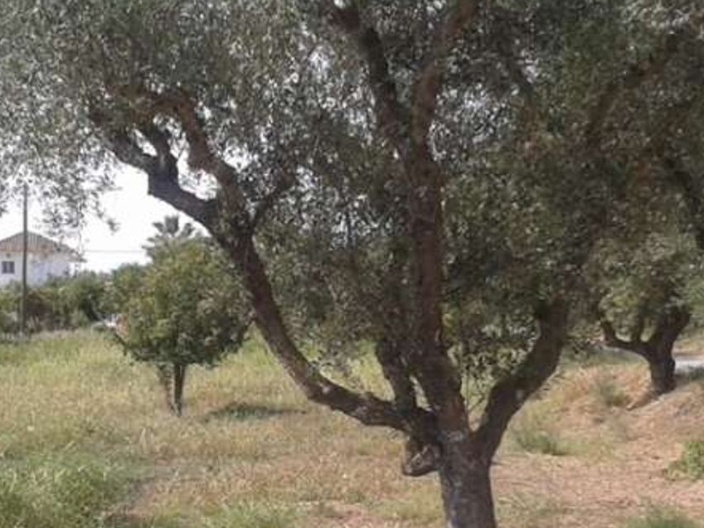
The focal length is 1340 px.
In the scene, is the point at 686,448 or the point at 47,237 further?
the point at 686,448

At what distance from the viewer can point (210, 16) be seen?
21.8ft

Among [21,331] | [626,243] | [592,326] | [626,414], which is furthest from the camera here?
[21,331]

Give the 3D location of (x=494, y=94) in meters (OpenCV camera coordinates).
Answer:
(0.76, -0.91, 7.48)

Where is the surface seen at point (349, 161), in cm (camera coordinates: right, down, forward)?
(-2, -54, 723)

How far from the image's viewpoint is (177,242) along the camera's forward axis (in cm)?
2407

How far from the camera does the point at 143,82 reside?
6.65m

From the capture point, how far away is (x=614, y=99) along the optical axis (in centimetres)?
735

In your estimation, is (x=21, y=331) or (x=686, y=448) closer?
(x=686, y=448)

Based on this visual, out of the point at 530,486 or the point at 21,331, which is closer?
the point at 530,486

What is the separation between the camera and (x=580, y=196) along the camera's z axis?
7369 millimetres

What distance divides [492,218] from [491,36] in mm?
1037

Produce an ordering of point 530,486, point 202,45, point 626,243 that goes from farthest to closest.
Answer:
point 530,486 > point 626,243 > point 202,45

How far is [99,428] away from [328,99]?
14.9 meters

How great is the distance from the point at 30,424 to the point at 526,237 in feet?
51.6

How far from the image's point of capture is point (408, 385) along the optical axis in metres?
7.75

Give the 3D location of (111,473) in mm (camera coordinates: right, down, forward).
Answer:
(-2765, 2413, 15123)

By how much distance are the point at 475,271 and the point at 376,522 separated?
5967mm

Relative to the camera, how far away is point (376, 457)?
1817 centimetres

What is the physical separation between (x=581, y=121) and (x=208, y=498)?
8.60 metres

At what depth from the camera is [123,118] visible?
6.89 meters

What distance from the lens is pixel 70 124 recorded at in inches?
273

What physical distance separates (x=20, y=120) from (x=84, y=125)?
368 millimetres
